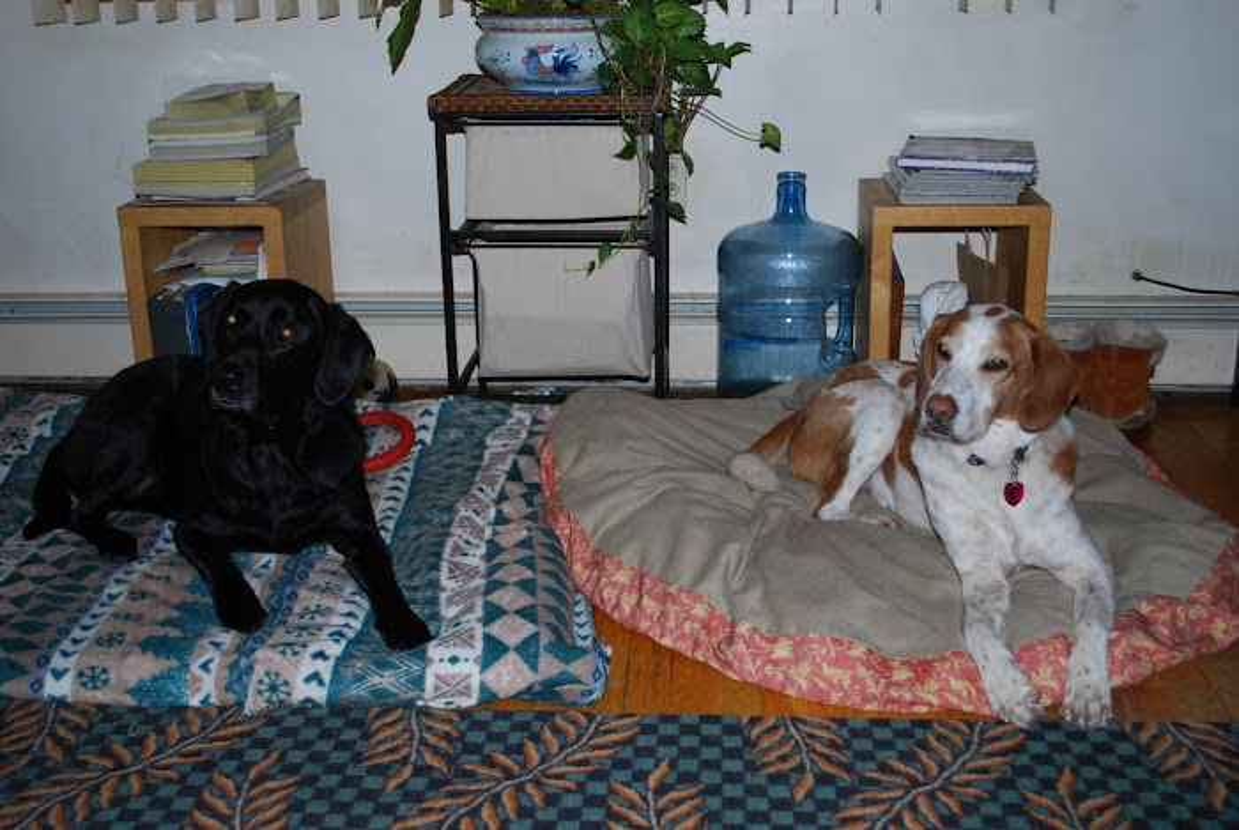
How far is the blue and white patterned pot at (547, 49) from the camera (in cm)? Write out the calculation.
Edges: (475, 54), (604, 56)
Real size ~ 34.9 cm
Apparent size = sqrt((604 - 475)**2 + (56 - 54)**2) = 129 px
Focal length ~ 1260 px
Distance from the camera = focal length * real size / apparent size = 1260 * 34.9 / 129 = 340.9 cm
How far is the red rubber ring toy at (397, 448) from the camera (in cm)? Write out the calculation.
Edges: (380, 410), (380, 471)
Real size ~ 16.2 cm
Apparent size = 471 - 410 = 61 px
Distance from the camera = focal length * real size / apparent size = 1260 * 16.2 / 61 = 334.6 cm
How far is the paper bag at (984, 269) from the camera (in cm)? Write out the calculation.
Edges: (982, 231), (982, 303)
Real size ~ 21.2 cm
Apparent size = 303 - 231 = 72 px
Distance from the camera = focal length * real size / apparent size = 1260 * 21.2 / 72 = 371.0 cm
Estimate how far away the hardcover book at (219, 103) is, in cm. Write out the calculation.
Edges: (164, 107), (275, 95)
Real size ~ 31.9 cm
Apparent size = sqrt((275 - 164)**2 + (107 - 95)**2) = 112 px
Distance from the camera = focal length * real size / apparent size = 1260 * 31.9 / 112 = 358.9 cm
